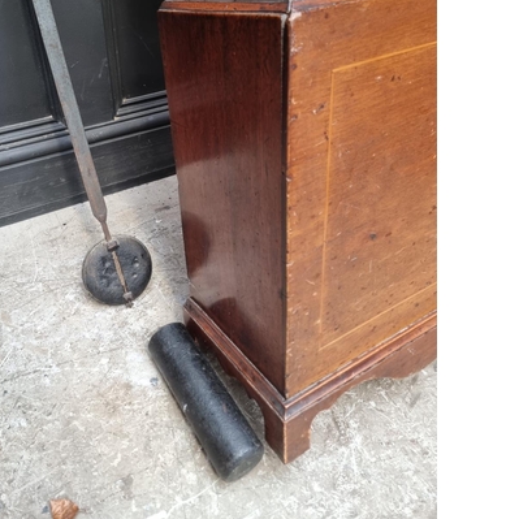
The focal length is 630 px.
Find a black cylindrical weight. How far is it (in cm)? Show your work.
Pixel: (206, 403)
Opposite edges: (161, 328), (247, 472)
Size in the image = sqrt((247 - 161)**2 + (472 - 328)**2) = 168 px
Actual size ~ 21.5 cm
Distance from the camera = focal length * actual size / size in the image = 630 * 21.5 / 168 = 80.6 cm
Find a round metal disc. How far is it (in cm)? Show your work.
Pixel: (108, 273)
Opposite edges: (86, 288), (148, 254)
Size in the image = sqrt((148 - 86)**2 + (288 - 254)**2) = 71 px
Actual size ~ 12.1 cm
Distance from the camera = focal length * actual size / size in the image = 630 * 12.1 / 71 = 107.4 cm
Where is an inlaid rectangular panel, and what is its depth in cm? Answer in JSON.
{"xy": [360, 174], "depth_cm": 68.2}
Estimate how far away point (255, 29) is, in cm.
60.6
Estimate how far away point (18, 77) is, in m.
1.27
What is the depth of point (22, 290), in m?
1.13
